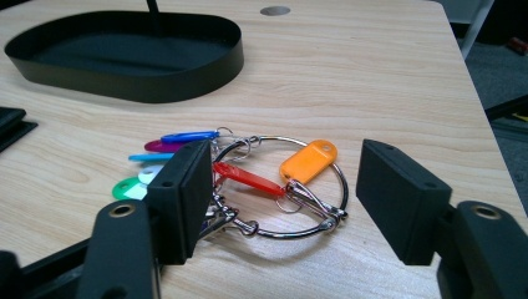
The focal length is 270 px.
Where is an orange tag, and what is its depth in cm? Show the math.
Location: (308, 161)
Edge pixels: (299, 149), (317, 175)
Size in the image = sqrt((317 - 299)**2 + (175 - 149)**2) = 32 px
Physical size ~ 2.3 cm
Depth = focal length * physical size / size in the image = 270 * 2.3 / 32 = 19.4 cm
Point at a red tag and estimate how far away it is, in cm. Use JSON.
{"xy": [247, 178], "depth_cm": 16.0}
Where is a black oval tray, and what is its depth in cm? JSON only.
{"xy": [130, 81], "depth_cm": 24.9}
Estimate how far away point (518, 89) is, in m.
1.276
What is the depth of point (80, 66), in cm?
32.7
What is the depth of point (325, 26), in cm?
37.6
